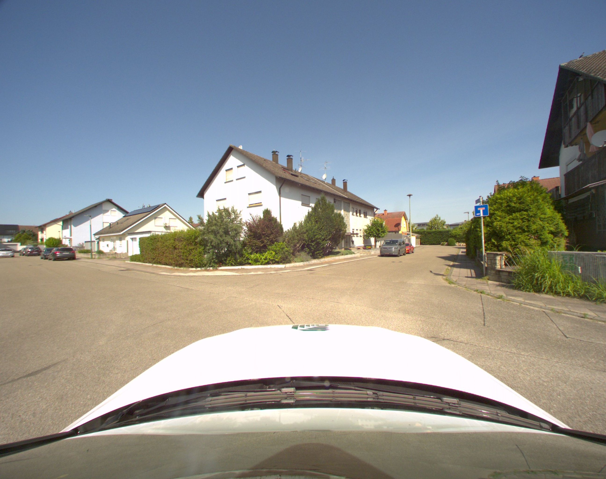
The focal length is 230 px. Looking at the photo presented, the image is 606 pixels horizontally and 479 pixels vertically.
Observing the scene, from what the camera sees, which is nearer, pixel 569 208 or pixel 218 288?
pixel 218 288

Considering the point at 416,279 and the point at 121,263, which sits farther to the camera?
the point at 121,263

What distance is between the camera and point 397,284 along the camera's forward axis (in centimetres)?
787

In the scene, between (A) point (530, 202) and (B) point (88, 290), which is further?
(A) point (530, 202)

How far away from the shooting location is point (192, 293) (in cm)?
723

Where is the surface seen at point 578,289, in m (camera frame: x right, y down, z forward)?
(6.64, 1.23, 5.54)

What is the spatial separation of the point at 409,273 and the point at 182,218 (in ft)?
119

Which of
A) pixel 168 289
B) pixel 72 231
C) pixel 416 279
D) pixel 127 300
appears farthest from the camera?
pixel 72 231

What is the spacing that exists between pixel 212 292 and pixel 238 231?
7266 millimetres

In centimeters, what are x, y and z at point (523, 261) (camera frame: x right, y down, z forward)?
(640, 69, 670)

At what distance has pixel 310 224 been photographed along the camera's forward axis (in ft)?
59.7

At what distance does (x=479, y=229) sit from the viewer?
1176cm

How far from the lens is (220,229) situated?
43.8ft

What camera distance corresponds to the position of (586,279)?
5433 mm

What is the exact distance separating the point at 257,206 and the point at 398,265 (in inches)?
467

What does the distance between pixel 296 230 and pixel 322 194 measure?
359 inches

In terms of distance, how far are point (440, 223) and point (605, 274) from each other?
7526 cm

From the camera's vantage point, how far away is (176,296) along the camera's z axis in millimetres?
6893

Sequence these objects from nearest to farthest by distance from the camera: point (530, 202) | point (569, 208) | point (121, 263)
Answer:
point (530, 202) → point (569, 208) → point (121, 263)

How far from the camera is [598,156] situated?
31.2ft

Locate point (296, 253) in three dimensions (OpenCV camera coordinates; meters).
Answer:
(-0.76, 1.08, 15.82)

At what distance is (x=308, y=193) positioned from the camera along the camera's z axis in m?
21.5

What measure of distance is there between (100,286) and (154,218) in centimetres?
2938
